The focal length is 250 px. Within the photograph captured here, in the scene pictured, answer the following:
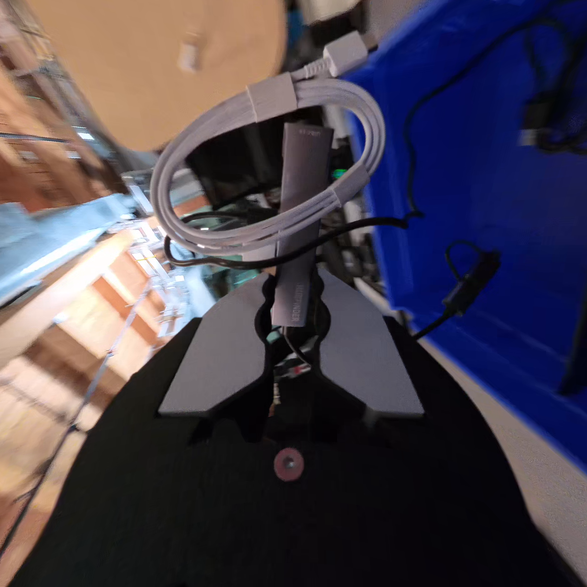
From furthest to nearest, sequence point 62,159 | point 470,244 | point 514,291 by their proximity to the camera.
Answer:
point 62,159
point 470,244
point 514,291

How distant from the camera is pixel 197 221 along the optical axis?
4772mm

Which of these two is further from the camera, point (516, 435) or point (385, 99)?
point (516, 435)

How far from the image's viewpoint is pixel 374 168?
101 millimetres

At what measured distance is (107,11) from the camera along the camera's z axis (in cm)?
22.0

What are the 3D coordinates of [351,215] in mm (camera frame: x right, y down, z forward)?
(123, -166, 521)

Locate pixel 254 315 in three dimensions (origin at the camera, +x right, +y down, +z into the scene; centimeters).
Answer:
(-1.5, 0.8, 9.4)

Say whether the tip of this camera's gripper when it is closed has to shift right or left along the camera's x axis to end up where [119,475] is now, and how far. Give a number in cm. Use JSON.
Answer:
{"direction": "left", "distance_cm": 3.4}

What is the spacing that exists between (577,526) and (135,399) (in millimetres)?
522

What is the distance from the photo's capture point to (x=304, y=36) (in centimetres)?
28.8

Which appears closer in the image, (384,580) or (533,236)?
(384,580)

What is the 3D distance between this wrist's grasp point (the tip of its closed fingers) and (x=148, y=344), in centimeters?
504.2

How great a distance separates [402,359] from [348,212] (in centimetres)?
50.1

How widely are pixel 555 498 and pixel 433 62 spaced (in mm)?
507

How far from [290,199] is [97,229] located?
12.558 feet

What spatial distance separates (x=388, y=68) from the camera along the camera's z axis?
163 mm

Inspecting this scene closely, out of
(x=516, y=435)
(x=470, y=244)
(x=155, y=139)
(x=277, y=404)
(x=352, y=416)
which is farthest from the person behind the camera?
(x=277, y=404)

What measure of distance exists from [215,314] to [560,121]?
0.233m

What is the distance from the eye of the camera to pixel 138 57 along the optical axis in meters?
0.235

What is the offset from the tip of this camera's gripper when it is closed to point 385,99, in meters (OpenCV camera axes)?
(0.069, -0.133, 0.039)

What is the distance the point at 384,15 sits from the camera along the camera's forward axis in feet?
0.800

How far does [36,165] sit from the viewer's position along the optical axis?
368.8 centimetres

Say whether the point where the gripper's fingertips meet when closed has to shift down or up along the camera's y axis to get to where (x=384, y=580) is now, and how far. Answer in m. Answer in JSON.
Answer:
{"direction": "down", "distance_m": 0.053}

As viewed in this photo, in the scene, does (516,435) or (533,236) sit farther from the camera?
(516,435)

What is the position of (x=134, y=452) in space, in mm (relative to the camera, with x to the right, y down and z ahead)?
(-35, 35, 54)

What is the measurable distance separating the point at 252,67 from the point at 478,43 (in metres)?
0.171

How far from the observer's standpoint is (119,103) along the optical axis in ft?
0.870
